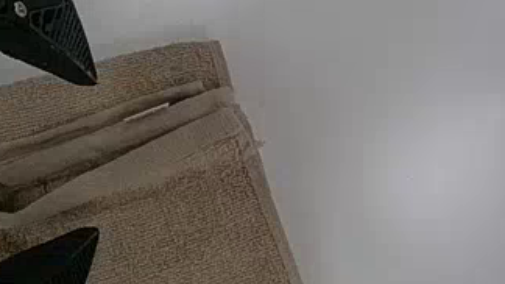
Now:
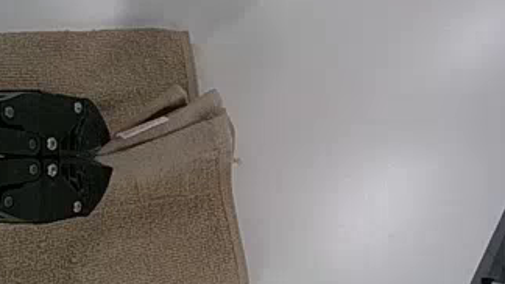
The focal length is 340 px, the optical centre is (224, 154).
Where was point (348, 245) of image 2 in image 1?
[493, 138]
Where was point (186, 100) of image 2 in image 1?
moved
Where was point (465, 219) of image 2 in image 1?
out of view
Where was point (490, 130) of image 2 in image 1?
out of view
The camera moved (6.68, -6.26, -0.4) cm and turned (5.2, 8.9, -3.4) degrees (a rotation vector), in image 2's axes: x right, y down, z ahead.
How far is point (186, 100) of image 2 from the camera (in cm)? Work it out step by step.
In image 1: it moved, so can't triangulate
Estimated depth ≈ 26.5 cm
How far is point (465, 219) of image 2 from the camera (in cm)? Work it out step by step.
In image 1: out of view, so can't triangulate
Estimated depth ≈ 39.8 cm
